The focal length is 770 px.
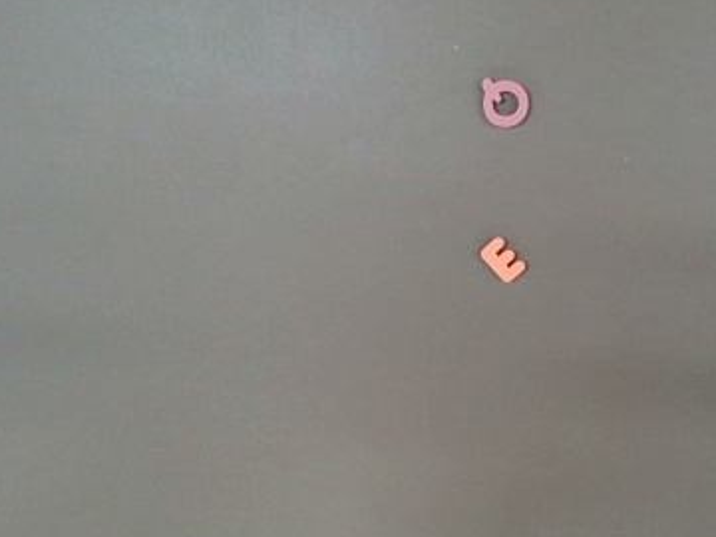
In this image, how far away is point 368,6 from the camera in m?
0.563

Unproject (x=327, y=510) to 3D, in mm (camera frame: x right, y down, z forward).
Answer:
(-24, 200, 639)

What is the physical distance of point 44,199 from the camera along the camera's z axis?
640 millimetres

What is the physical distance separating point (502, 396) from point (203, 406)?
242 mm

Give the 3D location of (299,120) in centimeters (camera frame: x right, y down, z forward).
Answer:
(-4.1, -10.9, 58.8)

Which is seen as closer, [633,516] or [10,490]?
[633,516]

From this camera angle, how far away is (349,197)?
1.936 feet

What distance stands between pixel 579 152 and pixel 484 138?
0.230 feet

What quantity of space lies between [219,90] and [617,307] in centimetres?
33.7

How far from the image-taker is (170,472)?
2.172 feet

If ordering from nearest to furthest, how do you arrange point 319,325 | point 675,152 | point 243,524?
1. point 675,152
2. point 319,325
3. point 243,524

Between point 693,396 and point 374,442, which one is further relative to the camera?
point 374,442

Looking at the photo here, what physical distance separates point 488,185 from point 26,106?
354 mm

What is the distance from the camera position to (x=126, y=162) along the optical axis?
62.1 centimetres

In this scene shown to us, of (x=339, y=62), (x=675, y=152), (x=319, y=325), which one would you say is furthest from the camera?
(x=319, y=325)

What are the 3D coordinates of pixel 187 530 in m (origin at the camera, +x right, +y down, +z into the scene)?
(-0.142, 0.222, 0.668)

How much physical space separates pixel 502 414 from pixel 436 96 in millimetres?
248

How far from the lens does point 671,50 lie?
52.4 cm

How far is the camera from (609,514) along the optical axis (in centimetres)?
59.0

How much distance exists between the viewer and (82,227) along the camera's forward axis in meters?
0.638

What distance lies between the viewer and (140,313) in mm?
642

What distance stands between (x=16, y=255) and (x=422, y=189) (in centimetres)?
32.8

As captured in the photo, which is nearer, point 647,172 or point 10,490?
point 647,172
